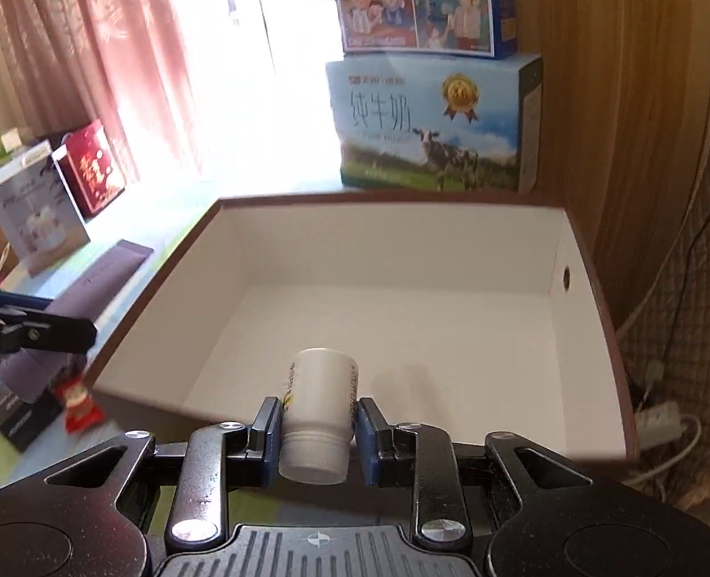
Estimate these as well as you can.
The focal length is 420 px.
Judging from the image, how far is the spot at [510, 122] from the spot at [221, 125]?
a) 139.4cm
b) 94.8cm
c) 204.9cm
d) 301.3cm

a) 139.4cm

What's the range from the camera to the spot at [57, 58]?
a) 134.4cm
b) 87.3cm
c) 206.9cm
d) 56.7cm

a) 134.4cm

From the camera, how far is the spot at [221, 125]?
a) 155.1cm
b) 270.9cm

a) 155.1cm

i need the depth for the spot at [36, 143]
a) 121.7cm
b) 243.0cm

a) 121.7cm

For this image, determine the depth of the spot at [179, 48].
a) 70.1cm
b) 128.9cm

b) 128.9cm

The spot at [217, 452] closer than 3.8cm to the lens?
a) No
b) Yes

a) No

